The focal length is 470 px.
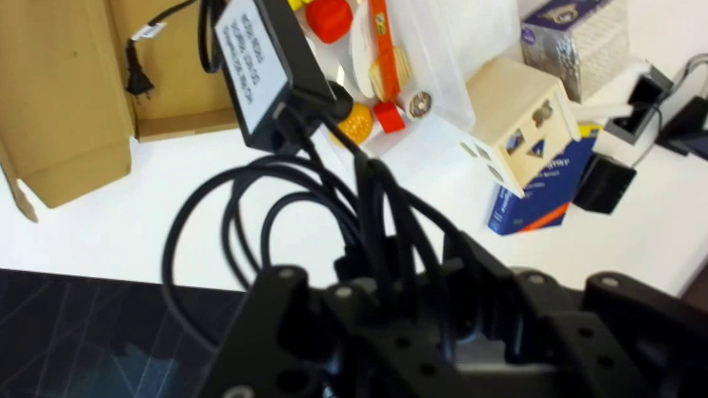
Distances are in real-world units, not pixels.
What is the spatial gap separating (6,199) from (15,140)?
0.408 feet

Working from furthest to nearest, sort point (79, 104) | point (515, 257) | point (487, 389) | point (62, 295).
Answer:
point (62, 295) → point (515, 257) → point (79, 104) → point (487, 389)

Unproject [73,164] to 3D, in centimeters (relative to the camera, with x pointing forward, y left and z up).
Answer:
(52.4, 30.3, 3.7)

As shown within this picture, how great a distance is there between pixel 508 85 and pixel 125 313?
150.5cm

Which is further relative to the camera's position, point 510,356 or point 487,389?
point 510,356

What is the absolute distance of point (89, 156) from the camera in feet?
1.744

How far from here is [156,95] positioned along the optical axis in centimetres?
58.6

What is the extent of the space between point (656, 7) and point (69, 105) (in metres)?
1.028

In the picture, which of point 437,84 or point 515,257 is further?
point 515,257

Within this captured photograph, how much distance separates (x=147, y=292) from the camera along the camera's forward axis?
1668 mm

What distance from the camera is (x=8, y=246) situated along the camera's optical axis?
1.965 ft

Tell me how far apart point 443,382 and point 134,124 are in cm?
56.1

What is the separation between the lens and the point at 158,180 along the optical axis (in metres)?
0.643

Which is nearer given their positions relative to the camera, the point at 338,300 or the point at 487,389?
the point at 487,389

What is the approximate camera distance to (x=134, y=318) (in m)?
1.695

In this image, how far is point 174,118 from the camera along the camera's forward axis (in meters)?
0.605

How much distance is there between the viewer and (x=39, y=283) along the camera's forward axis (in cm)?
147.2

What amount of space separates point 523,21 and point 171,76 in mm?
564

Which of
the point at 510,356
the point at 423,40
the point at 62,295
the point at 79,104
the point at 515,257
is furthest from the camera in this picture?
the point at 62,295

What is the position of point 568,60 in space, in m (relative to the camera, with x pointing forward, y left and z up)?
(0.739, -0.338, 0.218)

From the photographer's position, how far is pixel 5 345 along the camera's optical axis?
1525 millimetres

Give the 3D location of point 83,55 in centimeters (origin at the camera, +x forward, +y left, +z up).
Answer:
(50.0, 27.7, 14.7)

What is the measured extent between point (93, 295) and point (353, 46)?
1372mm
